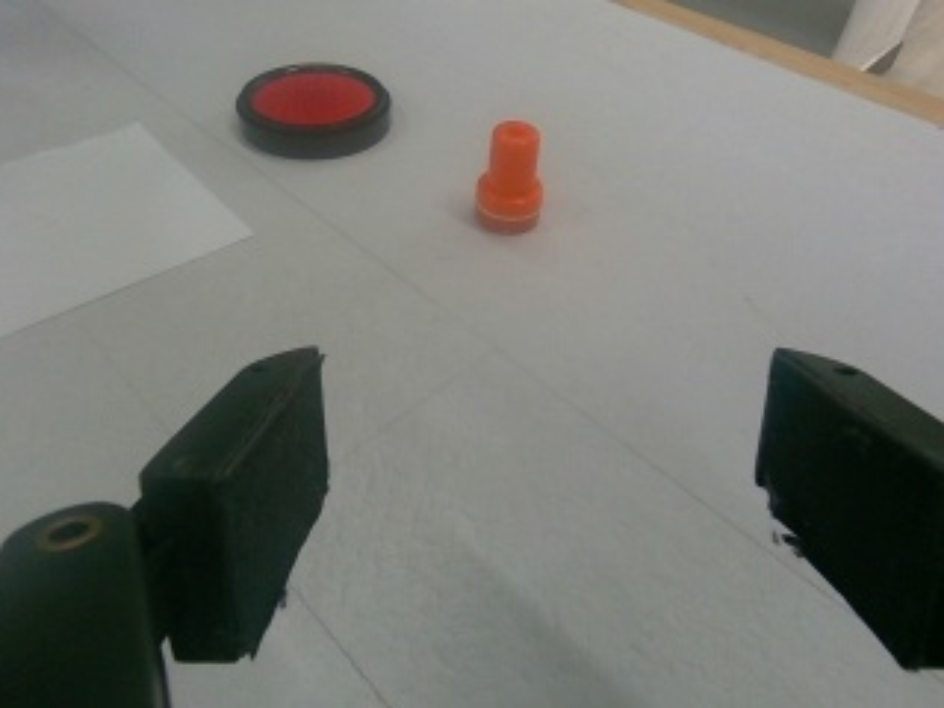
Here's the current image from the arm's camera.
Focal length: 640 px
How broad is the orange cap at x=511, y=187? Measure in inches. Roughly 0.8 inches
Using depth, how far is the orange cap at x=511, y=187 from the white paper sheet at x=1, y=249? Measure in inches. Roughly 7.3 inches
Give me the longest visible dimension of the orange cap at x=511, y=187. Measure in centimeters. Roughly 4.0 centimeters
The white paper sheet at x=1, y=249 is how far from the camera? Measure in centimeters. Roughly 22.6 centimeters
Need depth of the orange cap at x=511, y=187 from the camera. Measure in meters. Roughly 0.240 meters
